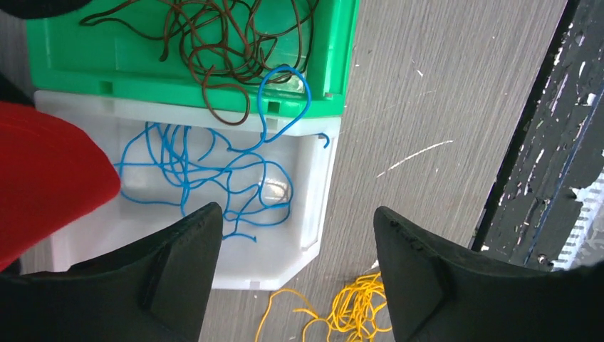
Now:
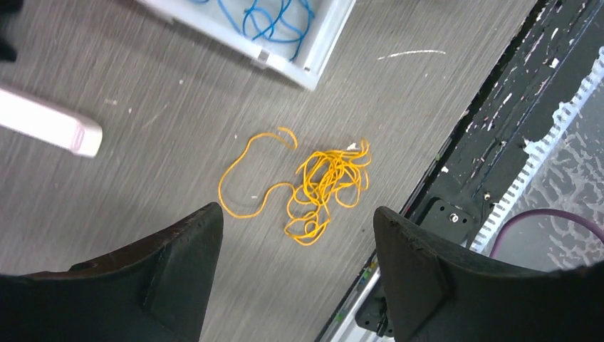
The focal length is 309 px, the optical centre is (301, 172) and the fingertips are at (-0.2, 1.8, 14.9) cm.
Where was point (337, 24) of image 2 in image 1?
[324, 173]
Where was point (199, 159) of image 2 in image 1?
[228, 326]
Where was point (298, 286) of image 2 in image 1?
out of view
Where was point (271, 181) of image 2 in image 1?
[304, 320]
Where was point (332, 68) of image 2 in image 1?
[331, 205]
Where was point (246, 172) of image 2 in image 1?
[276, 321]
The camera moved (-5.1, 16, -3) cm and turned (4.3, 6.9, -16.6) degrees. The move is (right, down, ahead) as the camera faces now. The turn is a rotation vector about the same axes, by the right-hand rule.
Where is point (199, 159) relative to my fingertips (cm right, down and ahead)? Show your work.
Same point in image 1: (228, 326)
Lens distortion: small
Corrected for the turn = (228, 326) rotated by (-4.3, -6.9, 16.6) degrees = (135, 328)
Shift in y = 328 − 159 = 169 px
Pixels from centre = 328 − 172 = 156 px
Depth = (focal length × move down − pixels from centre × move ahead) ÷ shift = (309 × 16 − 156 × (-3)) ÷ 169 = (4944 − (-468)) ÷ 169 = 5412 ÷ 169 = 32.0 cm
Right of the camera = (x − centre x) × depth ÷ focal length = (199 − 301) × 32.0 ÷ 309 = -10.6 cm
Down from the camera = (y − centre y) × depth ÷ focal length = (159 − 172) × 32.0 ÷ 309 = -1.3 cm
From the fingertips = (right, down, depth) − fingertips = (-10.6, -1.3, 32.0) − (-0.2, 1.8, 14.9) = (-10.4, -3.1, 17.1) cm
If I closed now, would that point be between the fingertips? no
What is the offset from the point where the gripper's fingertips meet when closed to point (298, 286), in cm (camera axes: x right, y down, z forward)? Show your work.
Same point in image 1: out of view, so can't triangulate
Estimated depth ≈ 38.4 cm
Right of the camera = (x − centre x) × depth ÷ focal length = (298 − 301) × 38.4 ÷ 309 = -0.4 cm
Down from the camera = (y − centre y) × depth ÷ focal length = (286 − 172) × 38.4 ÷ 309 = 14.2 cm
From the fingertips = (right, down, depth) − fingertips = (-0.4, 14.2, 38.4) − (-0.2, 1.8, 14.9) = (-0.2, 12.4, 23.5) cm
If I closed now, would that point be between the fingertips? no
